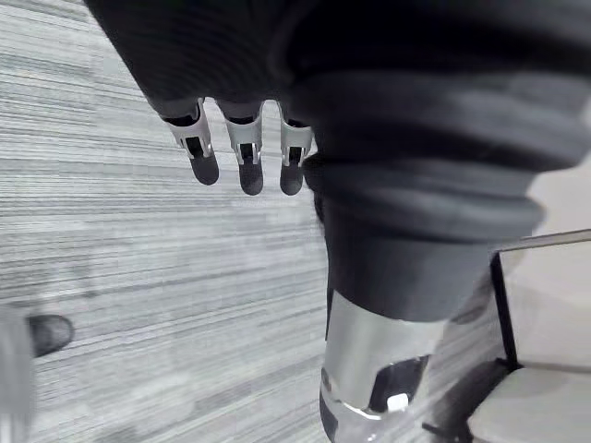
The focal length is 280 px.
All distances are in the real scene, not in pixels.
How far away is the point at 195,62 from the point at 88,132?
0.584 metres

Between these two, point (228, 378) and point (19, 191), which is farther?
point (228, 378)

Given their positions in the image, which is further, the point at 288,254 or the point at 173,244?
the point at 288,254

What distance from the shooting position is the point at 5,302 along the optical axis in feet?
1.371

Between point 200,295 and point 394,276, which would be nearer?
point 394,276

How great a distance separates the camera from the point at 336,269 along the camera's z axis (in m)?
0.078

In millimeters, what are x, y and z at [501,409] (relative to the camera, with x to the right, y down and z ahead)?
(614, 554, 860)

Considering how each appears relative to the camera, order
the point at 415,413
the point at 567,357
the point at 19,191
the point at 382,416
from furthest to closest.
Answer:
the point at 567,357
the point at 415,413
the point at 19,191
the point at 382,416

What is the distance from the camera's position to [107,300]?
0.491 meters

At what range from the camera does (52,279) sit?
45.4cm

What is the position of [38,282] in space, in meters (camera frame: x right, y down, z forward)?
(-0.421, 0.084, 0.444)

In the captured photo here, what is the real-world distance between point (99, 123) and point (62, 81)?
87 mm

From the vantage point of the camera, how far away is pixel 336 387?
0.096 meters

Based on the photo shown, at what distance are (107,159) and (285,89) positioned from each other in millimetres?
586

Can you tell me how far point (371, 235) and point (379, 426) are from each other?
7.7 cm

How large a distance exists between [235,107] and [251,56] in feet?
0.133

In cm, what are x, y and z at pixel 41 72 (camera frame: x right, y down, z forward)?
(-45.3, -27.2, 47.7)

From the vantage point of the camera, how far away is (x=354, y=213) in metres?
0.066

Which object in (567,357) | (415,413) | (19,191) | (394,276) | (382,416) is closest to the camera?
(394,276)

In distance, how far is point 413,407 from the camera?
905 millimetres

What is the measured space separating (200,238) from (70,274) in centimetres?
21.9

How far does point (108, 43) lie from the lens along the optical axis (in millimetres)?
540

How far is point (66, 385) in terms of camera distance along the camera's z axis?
44.8cm
